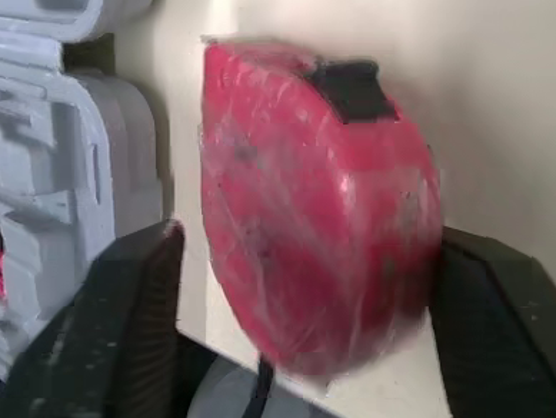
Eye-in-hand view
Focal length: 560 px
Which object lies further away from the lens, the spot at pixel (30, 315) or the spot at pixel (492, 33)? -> the spot at pixel (30, 315)
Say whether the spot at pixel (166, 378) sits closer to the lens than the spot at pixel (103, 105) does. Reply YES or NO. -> YES
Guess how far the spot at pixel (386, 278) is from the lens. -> roughly 8.2 cm
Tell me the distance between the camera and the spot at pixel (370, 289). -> roughly 8.1 cm
